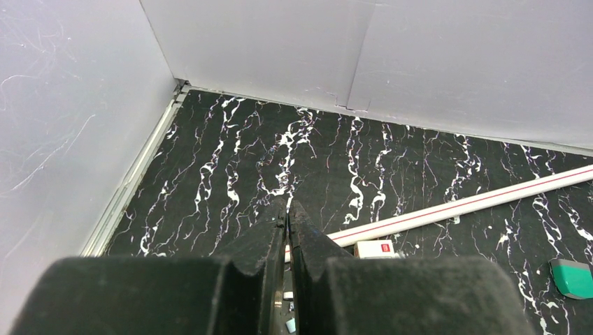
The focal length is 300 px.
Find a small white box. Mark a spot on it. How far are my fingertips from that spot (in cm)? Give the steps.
Where the fingertips would meet: at (286, 206), depth ≈ 14.9 cm
Small white box: at (369, 249), depth ≈ 45.1 cm
Ahead = object depth − fingertip depth = 45.1 − 14.9 = 30.2 cm
Right of the fingertips ≈ 12.0 cm
Down from the fingertips ≈ 10.0 cm
Distance = √(ahead² + right² + down²) = √(30.2² + 12.0² + 10.0²) = 34.0 cm
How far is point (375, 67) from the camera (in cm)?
53.9
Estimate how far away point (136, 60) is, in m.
0.561
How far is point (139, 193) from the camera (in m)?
0.539
